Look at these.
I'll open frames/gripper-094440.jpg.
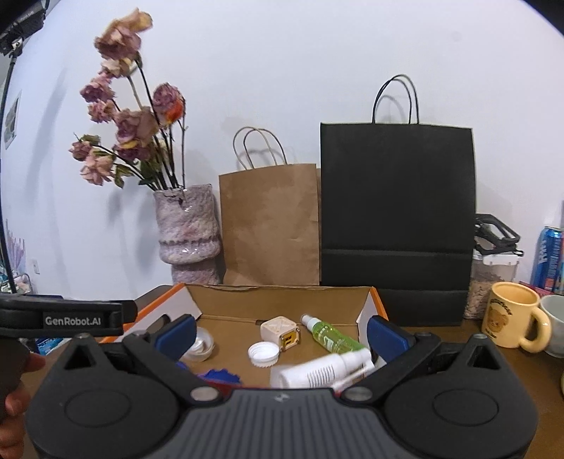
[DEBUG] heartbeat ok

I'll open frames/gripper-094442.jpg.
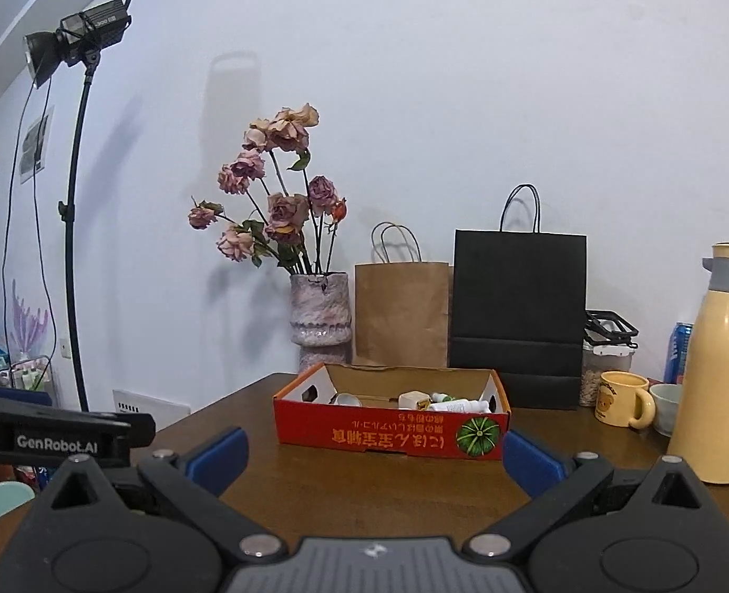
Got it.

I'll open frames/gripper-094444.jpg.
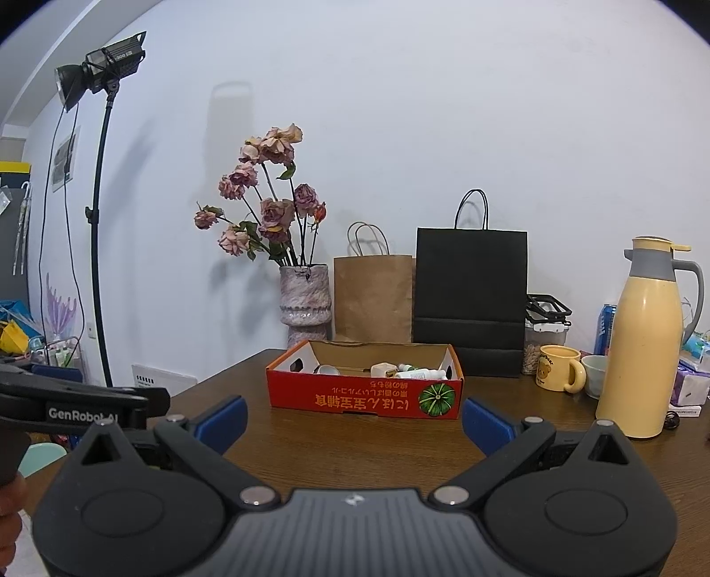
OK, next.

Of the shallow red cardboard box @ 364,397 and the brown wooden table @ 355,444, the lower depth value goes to the brown wooden table.
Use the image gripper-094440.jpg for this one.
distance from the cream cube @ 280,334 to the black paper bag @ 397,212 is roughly 24.6cm
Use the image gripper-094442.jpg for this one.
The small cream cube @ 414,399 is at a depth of 64.7cm.
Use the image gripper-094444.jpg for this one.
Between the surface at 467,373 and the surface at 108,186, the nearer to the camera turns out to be the surface at 467,373.
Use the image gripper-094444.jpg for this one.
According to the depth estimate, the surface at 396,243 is 82.5cm from the camera.
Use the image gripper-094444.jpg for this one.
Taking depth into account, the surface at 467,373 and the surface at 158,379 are 115.4cm apart.
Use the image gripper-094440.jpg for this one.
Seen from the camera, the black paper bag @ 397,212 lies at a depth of 36.5cm.
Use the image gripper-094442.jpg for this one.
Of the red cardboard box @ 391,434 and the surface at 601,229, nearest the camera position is the red cardboard box @ 391,434.
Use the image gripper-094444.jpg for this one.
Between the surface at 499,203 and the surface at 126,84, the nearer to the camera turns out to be the surface at 499,203.
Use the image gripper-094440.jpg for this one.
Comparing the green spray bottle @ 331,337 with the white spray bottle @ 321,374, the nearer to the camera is the white spray bottle.
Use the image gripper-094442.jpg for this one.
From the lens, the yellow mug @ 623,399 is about 53.5cm away.
